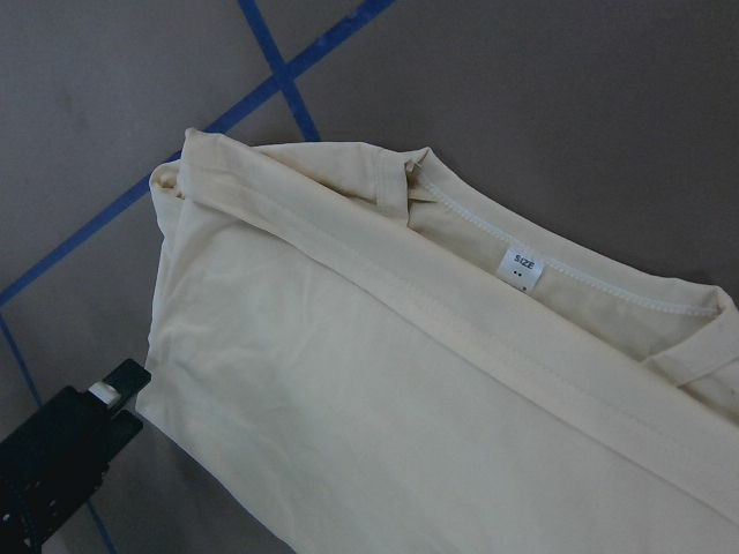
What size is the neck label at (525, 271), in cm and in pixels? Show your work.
Actual span ≈ 2.1 cm
Edges: (501, 260), (540, 279)
Apparent span = √((540 − 501)² + (279 − 260)²) = 43 px
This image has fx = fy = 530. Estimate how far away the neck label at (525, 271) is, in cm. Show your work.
Depth = focal length × actual span ÷ apparent span = 530 × 2.1 ÷ 43 = 25.9 cm
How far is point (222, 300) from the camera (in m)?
0.37
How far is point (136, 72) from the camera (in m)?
0.36
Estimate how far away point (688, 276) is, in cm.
24.2
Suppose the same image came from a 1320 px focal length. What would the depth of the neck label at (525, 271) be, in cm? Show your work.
Depth = focal length × actual span ÷ apparent span = 1320 × 2.1 ÷ 43 = 64.5 cm
